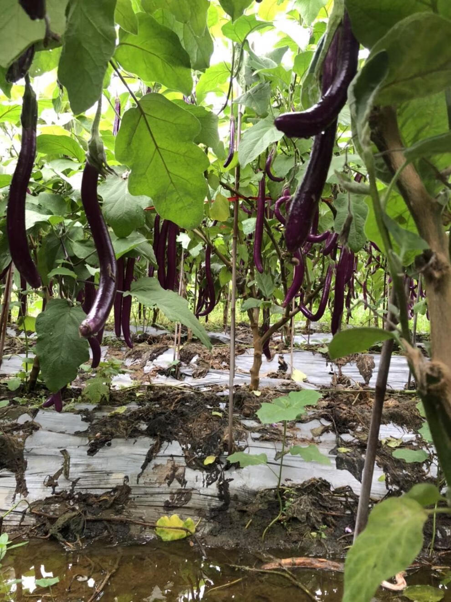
Compute the depth of the yellowing leaf at x=171, y=528 in camera coordinates. Reply in plain English.
Answer:
The estimated depth of the yellowing leaf at x=171, y=528 from the camera is 1.57 m.
Estimate the distance from the camera to the long purple eggplant at x=20, y=191. Reply in plain English.
Answer:
The distance between the lens and the long purple eggplant at x=20, y=191 is 0.74 m.
Pick the nearer of the large green leaf at x=165, y=159 and the spot at x=123, y=504. Reply in plain English.
Answer:
From the camera's viewpoint, the closer of the large green leaf at x=165, y=159 and the spot at x=123, y=504 is the large green leaf at x=165, y=159.
need distance the large green leaf at x=165, y=159 to the long purple eggplant at x=20, y=191
Reply in plain English.
Answer:
The vector from the large green leaf at x=165, y=159 to the long purple eggplant at x=20, y=191 has a length of 0.26 m.
How far off is the spot at x=194, y=441 from the yellowing leaf at x=171, y=528? Reply in plain English.
Answer:
The yellowing leaf at x=171, y=528 and the spot at x=194, y=441 are 0.37 m apart.
Which is at a greater distance from the camera, the spot at x=161, y=252 or the spot at x=194, y=441? Reply in plain English.
Answer:
When the spot at x=161, y=252 and the spot at x=194, y=441 are compared by camera distance, the farther is the spot at x=194, y=441.
